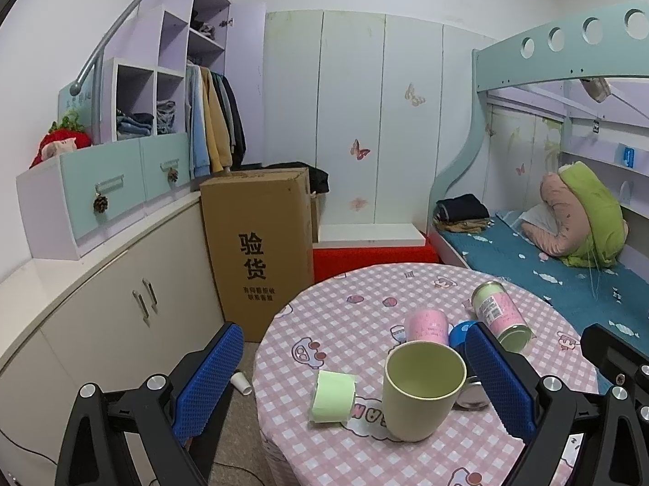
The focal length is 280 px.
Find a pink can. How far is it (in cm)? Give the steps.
Location: (423, 325)
Edges: (404, 323), (448, 328)
Size in pixels = sqrt((448 - 404)^2 + (328 - 323)^2) = 44 px
Real size: about 6.4 cm
Distance = focal length * real size / size in pixels = 280 * 6.4 / 44 = 40.7 cm
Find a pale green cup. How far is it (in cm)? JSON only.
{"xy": [423, 381], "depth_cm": 28.4}
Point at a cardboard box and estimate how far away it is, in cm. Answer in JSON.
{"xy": [256, 214], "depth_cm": 109.1}
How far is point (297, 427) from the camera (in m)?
0.274
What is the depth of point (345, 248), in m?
1.611
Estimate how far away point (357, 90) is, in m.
1.566
